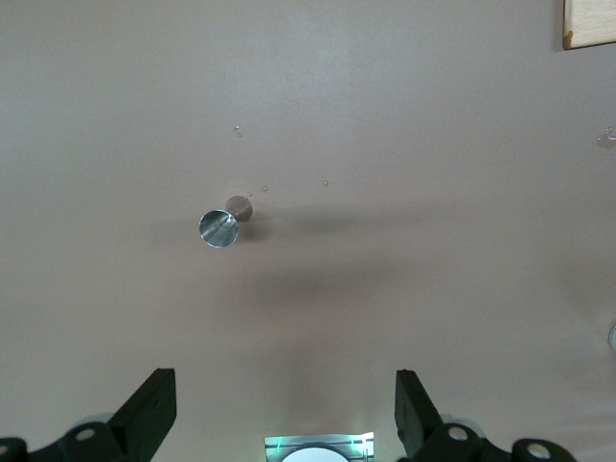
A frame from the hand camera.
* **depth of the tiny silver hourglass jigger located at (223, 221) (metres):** 0.457
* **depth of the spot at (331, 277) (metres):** 0.586
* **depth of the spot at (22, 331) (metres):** 0.628
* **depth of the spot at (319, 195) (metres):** 0.552
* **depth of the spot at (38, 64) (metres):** 0.514
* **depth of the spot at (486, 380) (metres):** 0.627
